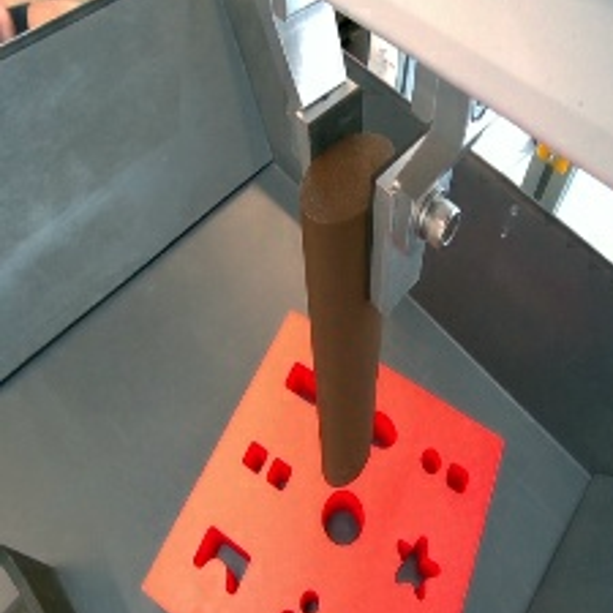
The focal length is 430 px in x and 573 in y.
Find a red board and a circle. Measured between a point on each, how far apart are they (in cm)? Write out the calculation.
Red board: pixel (284, 573), depth ~ 34.0 cm
Circle: pixel (341, 516), depth ~ 39.9 cm
Offset in the image plane ~ 4.9 cm
Depth offset = 39.9 - 34.0 = 5.9 cm
Total distance = sqrt(offset in the image plane**2 + depth offset**2) = sqrt(4.9**2 + 5.9**2) = 7.7 cm
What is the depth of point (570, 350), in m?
0.402
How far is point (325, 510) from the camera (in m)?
0.374
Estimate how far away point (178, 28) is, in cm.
52.2
